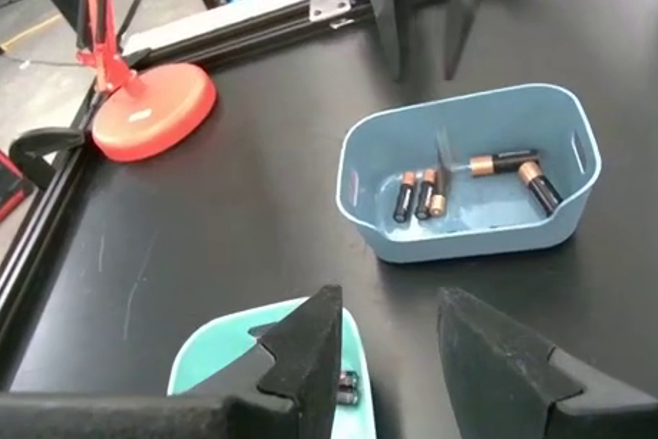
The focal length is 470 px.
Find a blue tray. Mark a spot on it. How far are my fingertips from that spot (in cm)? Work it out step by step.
Where the fingertips would meet: pixel (392, 310), depth ≈ 11.0 cm
Blue tray: pixel (525, 116), depth ≈ 30.7 cm
Forward = object depth − fingertip depth = 30.7 − 11.0 = 19.7 cm
Right of the fingertips ≈ 10.7 cm
Down from the fingertips ≈ -9.3 cm
Distance = √(forward² + right² + down²) = √(19.7² + 10.7² + (-9.3)²) = 24.3 cm
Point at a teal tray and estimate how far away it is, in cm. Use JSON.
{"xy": [220, 340], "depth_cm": 26.7}
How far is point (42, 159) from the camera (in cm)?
58.0
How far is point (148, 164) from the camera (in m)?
0.511
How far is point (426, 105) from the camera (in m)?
0.319
